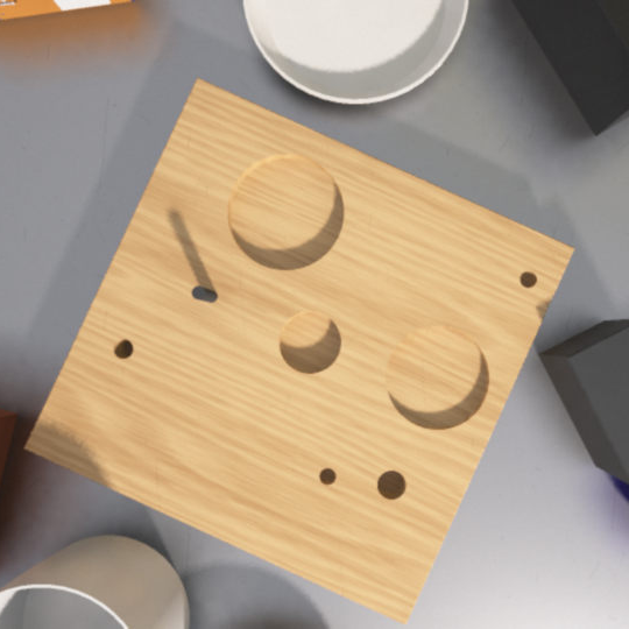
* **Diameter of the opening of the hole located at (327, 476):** 0.3 in
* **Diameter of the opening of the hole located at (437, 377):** 1.8 in
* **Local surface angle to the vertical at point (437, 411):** 90°
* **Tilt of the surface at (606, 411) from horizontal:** 0°
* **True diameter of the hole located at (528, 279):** 0.3 in
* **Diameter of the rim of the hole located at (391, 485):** 0.5 in
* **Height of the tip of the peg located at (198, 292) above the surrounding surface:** 1.1 in
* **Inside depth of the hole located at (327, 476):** 0.3 in
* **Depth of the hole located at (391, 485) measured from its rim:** 0.5 in
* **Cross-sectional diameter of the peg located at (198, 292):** 0.2 in
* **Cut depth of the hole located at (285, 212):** 0.3 in
